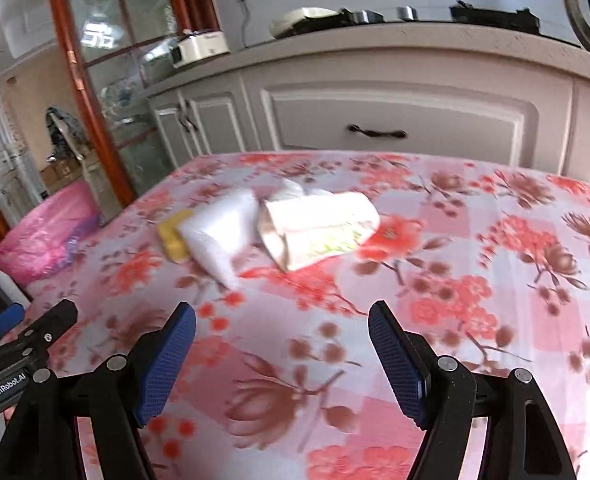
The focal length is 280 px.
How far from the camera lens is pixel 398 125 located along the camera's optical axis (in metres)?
0.476

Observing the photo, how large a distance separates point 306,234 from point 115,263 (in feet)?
0.856

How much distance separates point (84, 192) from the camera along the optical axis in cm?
40.4

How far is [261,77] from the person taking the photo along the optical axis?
24.18 inches

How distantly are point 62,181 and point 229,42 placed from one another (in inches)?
170.00

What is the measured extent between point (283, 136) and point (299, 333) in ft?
1.986

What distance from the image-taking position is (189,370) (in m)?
0.187

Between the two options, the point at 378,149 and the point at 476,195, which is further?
the point at 378,149

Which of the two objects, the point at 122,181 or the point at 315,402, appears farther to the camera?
the point at 122,181

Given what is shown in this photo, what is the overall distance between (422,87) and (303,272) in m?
0.389

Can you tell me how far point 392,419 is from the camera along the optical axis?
13.6 centimetres

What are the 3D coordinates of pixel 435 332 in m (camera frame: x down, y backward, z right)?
(0.065, -0.174, 0.099)

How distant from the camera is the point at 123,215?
43.1 cm

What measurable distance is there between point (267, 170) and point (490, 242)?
0.335m

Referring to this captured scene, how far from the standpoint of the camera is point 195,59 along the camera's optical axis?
1.048 m

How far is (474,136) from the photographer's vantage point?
0.386 meters

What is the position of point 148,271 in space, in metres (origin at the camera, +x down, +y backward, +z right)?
(0.037, -0.289, -0.165)

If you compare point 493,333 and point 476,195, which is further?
point 476,195

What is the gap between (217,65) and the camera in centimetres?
65.4

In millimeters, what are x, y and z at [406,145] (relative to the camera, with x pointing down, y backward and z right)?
(-178, -490, 215)

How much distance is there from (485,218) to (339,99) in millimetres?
396

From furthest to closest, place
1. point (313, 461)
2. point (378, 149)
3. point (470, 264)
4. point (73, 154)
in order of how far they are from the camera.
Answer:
point (73, 154) → point (378, 149) → point (470, 264) → point (313, 461)

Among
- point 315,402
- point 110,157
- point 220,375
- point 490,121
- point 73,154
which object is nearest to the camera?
point 315,402
